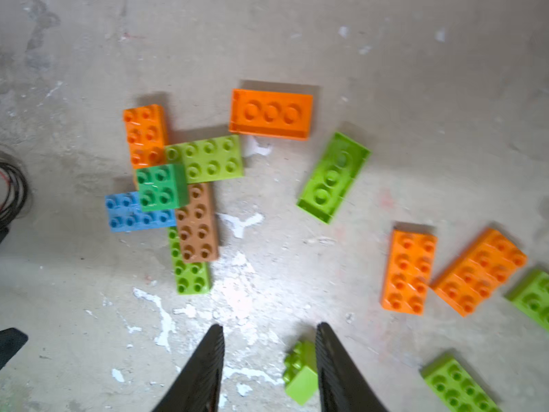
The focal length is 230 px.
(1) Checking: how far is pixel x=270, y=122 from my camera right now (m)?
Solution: Estimated at 0.186 metres.
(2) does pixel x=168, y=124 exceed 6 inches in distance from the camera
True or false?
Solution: True.
